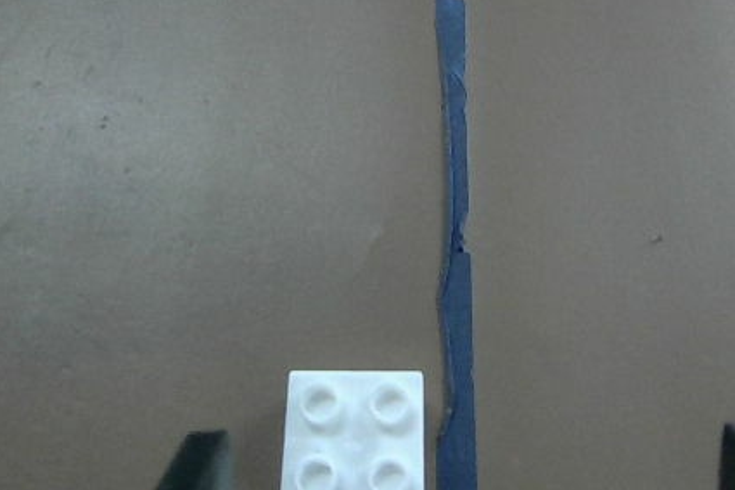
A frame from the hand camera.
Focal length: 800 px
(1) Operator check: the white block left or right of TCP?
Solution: left
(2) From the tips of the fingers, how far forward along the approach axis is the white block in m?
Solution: 0.016 m
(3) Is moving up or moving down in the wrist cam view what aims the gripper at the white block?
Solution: down
